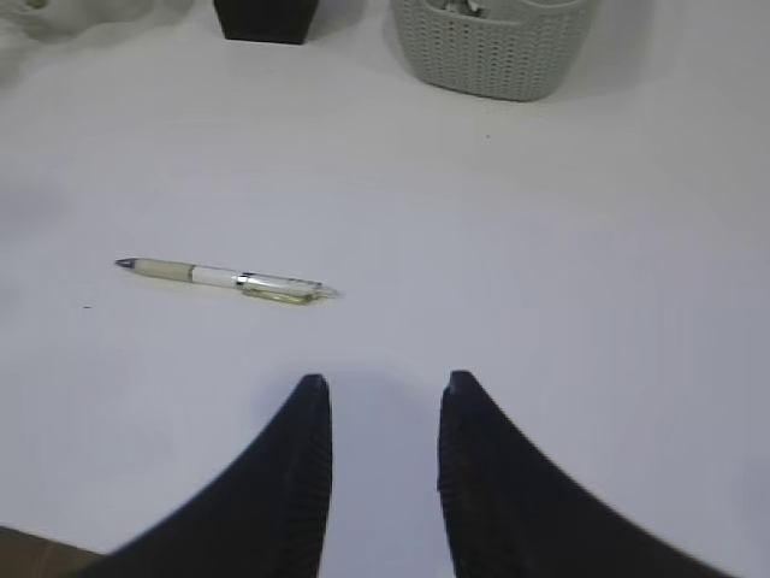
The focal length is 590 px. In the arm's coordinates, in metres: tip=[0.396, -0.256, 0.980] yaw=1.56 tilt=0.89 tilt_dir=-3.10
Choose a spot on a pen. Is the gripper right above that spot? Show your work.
Pen: at (225, 278)
Going straight down, the gripper lands at: (402, 494)
Gap right in the image ≈ -0.110 m
Gap up in the image ≈ 0.133 m
Image right, in the arm's axes = (cos(yaw), sin(yaw)) = (cos(1.56), sin(1.56)) = (0.011, 1.000)
Image up, in the arm's axes = (-sin(yaw), cos(yaw)) = (-1.000, 0.011)
Move = gap right × image right + gap up × image up = -0.110 × (0.011, 1.000) + 0.133 × (-1.000, 0.011) = (-0.134, -0.109) m
Goal = tip + move = (0.396, -0.256) + (-0.134, -0.109) = (0.262, -0.365) m
Length of the move = √((-0.134)² + (-0.109)²) = 0.173 m
Lined up (within 0.02 m)? 0.173 ≥ 0.02, so no
